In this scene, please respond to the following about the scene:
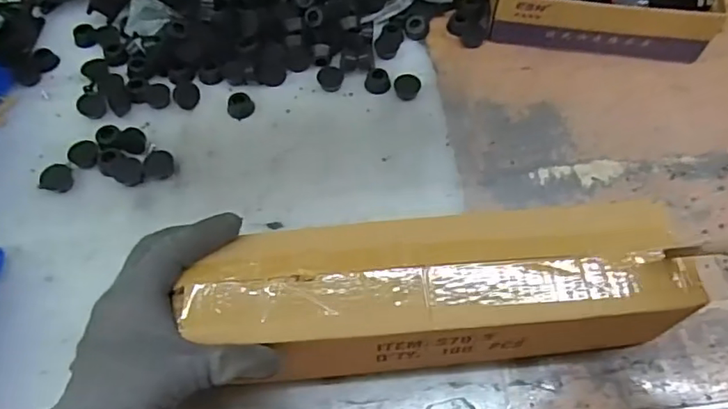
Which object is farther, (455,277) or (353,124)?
(353,124)

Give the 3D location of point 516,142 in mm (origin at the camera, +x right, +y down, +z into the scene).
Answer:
(135, -55, 491)

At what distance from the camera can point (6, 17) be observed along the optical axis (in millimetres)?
543

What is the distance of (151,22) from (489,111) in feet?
1.117

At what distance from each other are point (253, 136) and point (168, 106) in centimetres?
8.9

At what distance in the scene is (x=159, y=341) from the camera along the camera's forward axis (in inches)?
12.35

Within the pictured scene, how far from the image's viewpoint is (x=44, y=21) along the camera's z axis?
565mm

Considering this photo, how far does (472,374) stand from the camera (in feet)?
1.281

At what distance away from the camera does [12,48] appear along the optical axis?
52.9 cm

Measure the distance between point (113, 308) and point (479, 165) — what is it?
12.00 inches

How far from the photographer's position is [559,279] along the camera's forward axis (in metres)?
0.342

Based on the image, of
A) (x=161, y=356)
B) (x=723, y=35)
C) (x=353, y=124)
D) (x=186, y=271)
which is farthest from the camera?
(x=723, y=35)

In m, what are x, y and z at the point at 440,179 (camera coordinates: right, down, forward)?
(0.065, -0.022, 0.472)

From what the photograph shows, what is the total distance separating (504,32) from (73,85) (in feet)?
1.372

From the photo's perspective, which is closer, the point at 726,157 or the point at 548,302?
the point at 548,302

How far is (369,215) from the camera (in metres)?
0.456

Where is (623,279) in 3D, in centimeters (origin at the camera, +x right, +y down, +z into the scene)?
(15.9, 4.6, 34.1)

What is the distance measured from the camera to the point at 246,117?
50.8cm

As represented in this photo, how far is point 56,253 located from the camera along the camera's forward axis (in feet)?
1.436

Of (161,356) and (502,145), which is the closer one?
(161,356)

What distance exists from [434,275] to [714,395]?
22.5 cm

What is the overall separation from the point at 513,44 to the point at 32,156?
45.9 centimetres

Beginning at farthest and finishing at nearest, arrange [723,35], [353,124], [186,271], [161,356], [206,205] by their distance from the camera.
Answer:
[723,35] → [353,124] → [206,205] → [186,271] → [161,356]
